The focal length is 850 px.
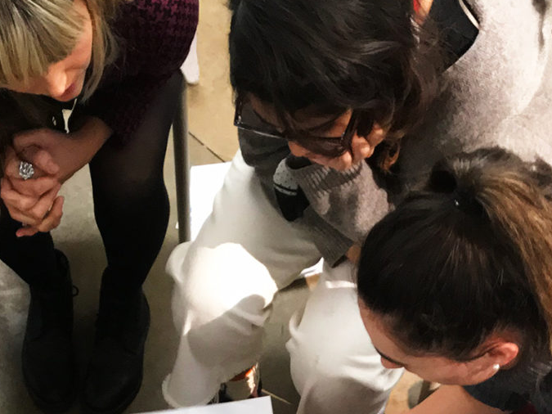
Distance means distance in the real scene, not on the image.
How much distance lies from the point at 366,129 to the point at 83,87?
0.46 meters

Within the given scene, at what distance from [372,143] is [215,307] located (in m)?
0.44

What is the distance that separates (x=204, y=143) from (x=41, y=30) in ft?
3.81

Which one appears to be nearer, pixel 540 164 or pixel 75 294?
pixel 540 164

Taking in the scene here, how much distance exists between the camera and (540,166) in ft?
3.30

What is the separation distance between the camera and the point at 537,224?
906mm

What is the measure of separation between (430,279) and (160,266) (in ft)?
3.89

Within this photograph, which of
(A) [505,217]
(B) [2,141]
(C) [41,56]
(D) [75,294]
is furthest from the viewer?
(D) [75,294]

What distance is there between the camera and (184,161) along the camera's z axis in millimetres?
1827

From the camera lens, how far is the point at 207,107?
2.33m

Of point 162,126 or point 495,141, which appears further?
point 162,126

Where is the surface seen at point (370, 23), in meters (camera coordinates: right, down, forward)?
(0.11, -0.23, 1.08)

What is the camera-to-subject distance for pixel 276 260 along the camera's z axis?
153cm

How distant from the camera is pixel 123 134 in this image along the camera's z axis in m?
1.49

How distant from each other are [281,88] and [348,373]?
0.54 meters

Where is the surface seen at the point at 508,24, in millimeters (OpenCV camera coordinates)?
(317, -248, 1220)

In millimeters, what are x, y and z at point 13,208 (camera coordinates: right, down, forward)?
(-449, 1, 1434)

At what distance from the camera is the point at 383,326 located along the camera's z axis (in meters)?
1.02

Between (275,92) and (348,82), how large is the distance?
0.10 m

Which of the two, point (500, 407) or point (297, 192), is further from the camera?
point (297, 192)

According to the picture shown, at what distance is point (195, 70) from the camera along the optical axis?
7.67 ft

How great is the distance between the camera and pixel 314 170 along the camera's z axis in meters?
1.35

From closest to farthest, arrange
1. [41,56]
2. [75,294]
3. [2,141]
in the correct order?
[41,56] → [2,141] → [75,294]
